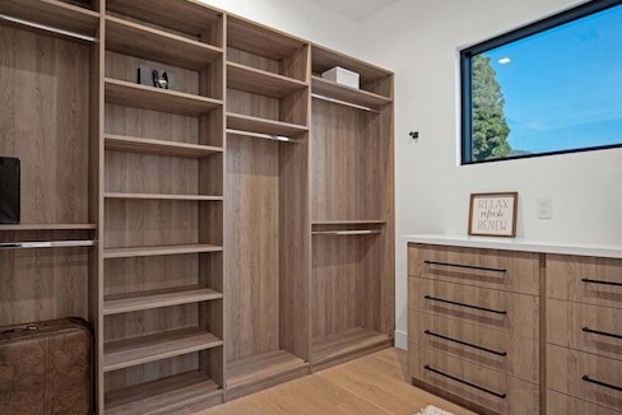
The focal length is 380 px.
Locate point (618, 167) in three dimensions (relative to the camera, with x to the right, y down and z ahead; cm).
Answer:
(165, -22, 210)

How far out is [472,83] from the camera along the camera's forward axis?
9.56 ft

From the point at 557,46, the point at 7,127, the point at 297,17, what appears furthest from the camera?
the point at 297,17

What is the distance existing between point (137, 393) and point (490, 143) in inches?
112

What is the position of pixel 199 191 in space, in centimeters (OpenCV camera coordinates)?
(-76, -11, 251)

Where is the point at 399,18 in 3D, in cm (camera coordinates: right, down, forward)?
(75, -163, 327)

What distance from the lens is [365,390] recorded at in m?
2.45

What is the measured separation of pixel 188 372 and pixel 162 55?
2029mm

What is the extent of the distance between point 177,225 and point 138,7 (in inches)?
52.3

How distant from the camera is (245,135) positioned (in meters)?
2.65

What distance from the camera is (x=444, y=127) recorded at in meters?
2.92

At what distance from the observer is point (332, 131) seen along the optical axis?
327 centimetres

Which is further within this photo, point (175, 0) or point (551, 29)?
point (551, 29)

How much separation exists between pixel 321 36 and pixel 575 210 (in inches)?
92.7

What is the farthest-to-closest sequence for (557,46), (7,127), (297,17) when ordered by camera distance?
(297,17) > (557,46) > (7,127)

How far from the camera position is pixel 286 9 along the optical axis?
3.08m

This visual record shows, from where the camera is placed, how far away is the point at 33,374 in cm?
170

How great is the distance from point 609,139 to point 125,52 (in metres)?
2.86

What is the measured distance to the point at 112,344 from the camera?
84.8 inches

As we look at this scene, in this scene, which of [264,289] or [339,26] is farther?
[339,26]

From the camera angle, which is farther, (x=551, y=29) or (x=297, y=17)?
(x=297, y=17)

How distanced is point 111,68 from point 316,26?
5.97 ft

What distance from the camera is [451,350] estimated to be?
2.31m
